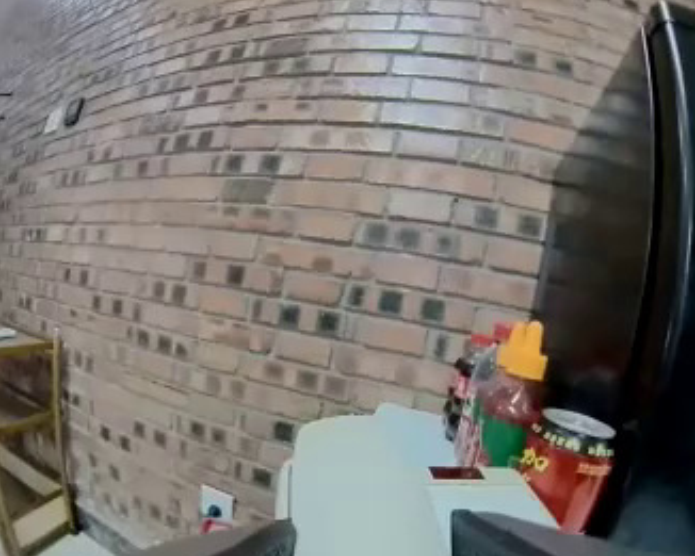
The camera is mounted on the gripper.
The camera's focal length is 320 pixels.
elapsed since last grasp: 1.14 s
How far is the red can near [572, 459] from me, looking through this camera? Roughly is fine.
about 154 mm
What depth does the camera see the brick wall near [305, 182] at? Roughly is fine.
about 654 mm
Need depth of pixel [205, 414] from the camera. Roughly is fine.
about 653 mm
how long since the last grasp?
It's been 1.14 s since the last grasp.
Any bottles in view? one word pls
Yes
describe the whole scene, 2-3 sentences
A wide-angle view faces a brick wall with some darker patches in the bricks. At the lower right, a few bottles and a red can are grouped next to a tall glossy black object, with white surfaces in front of them. A gold-colored shelf frame stands at the left, and dark gripper fingers show along the bottom edge.
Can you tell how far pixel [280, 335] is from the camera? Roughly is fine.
about 627 mm
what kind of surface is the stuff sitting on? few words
A white surface
